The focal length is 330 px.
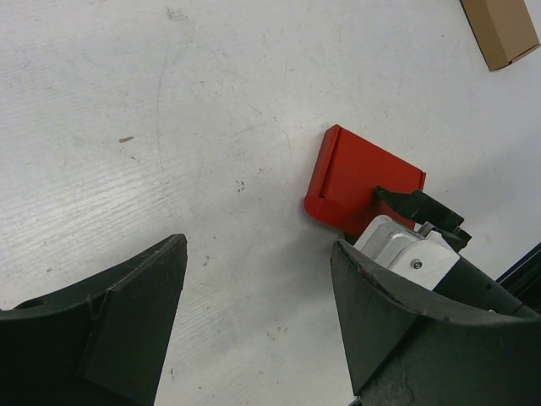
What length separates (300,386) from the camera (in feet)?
1.112

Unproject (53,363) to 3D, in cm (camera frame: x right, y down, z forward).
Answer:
(-4.0, 2.9, 6.1)

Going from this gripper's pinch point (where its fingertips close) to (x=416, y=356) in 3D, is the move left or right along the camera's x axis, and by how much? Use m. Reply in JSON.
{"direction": "right", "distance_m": 0.033}

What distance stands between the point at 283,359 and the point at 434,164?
0.302 metres

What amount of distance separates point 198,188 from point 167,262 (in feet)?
0.627

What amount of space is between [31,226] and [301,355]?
27.2 centimetres

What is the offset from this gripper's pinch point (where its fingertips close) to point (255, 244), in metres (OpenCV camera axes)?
(-0.008, 0.020, 0.178)

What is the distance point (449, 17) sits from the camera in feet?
1.478

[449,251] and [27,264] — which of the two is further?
[27,264]

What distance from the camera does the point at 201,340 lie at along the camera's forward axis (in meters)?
0.304

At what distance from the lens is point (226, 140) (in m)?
0.322

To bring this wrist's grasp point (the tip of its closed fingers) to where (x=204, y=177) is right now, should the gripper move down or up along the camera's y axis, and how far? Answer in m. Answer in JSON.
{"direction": "up", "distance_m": 0.045}

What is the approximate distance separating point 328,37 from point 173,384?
0.389 m

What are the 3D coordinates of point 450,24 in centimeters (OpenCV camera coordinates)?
(25.0, -25.0, 45.1)

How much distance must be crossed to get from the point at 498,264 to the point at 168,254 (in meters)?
0.496

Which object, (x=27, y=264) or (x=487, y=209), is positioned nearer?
(x=27, y=264)

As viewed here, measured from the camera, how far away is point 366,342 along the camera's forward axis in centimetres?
9.5

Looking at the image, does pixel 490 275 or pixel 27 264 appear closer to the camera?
pixel 27 264

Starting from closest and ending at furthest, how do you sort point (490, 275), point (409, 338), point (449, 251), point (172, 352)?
point (409, 338), point (449, 251), point (172, 352), point (490, 275)

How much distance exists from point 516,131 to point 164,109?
1.654 feet

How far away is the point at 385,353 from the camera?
0.079 metres

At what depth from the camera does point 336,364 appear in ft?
1.169

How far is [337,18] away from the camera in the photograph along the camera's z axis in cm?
38.0

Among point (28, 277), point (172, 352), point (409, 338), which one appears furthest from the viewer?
point (172, 352)

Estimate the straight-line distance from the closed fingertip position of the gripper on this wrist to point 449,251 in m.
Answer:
0.108

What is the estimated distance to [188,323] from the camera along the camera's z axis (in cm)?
30.0

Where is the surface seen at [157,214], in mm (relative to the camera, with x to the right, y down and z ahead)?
(-99, 7, 295)
